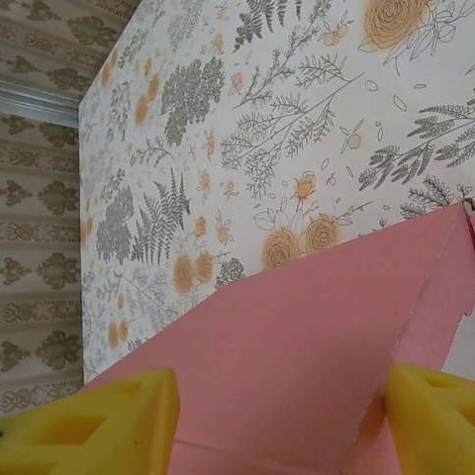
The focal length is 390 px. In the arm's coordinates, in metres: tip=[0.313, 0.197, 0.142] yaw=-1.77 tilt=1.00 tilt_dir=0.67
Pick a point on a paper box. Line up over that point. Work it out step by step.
Paper box: at (280, 360)
Going straight down, the gripper lands at: (335, 372)
Error right in the image ≈ -0.028 m
Error up in the image ≈ -0.001 m
Image right, in the arm's axes = (cos(yaw), sin(yaw)) = (cos(-1.77), sin(-1.77)) = (-0.198, -0.980)
Image up, in the arm's axes = (-sin(yaw), cos(yaw)) = (0.980, -0.198)
Move = error right × image right + error up × image up = -0.028 × (-0.198, -0.980) + (-0.001) × (0.980, -0.198) = (0.005, 0.028) m
New position = tip + move = (0.313, 0.197) + (0.005, 0.028) = (0.318, 0.225) m
Length of the move = √(0.005² + 0.028²) = 0.028 m
Lined up before moving (within 0.02 m)? 0.028 ≥ 0.02, so no
